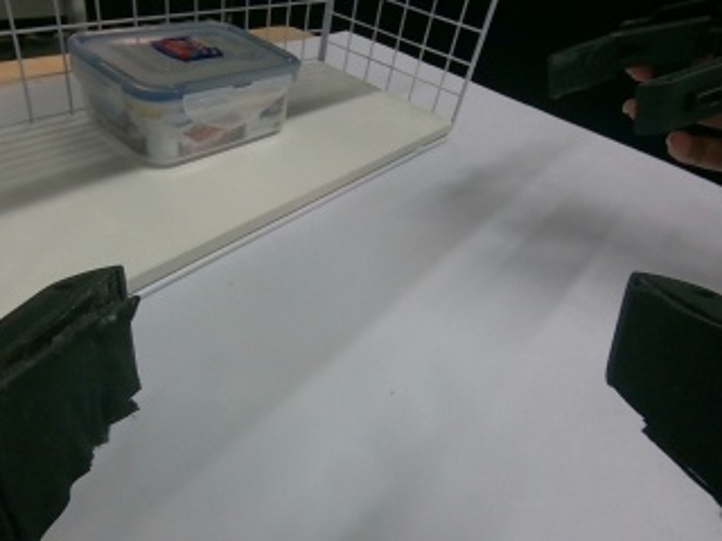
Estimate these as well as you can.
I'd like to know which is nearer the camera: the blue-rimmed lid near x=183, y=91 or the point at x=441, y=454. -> Going with the point at x=441, y=454.
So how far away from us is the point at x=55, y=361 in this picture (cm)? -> Depth: 6.0cm.
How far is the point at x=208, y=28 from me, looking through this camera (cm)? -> Its depth is about 33.7cm.
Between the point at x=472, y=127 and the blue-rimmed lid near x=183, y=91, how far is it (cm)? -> 29.4cm or so.
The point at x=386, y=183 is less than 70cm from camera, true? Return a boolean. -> true
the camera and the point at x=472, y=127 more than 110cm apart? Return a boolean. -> false
